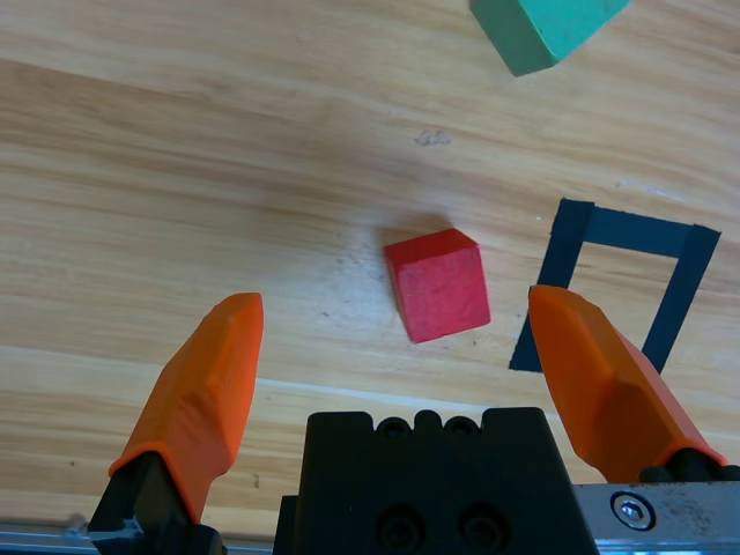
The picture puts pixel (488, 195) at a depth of 239 mm.
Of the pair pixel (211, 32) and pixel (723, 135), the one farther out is pixel (723, 135).
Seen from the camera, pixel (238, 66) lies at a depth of 208 mm.
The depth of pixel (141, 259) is 229 mm.
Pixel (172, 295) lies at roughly 236 mm from the camera.
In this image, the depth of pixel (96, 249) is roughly 225 mm.
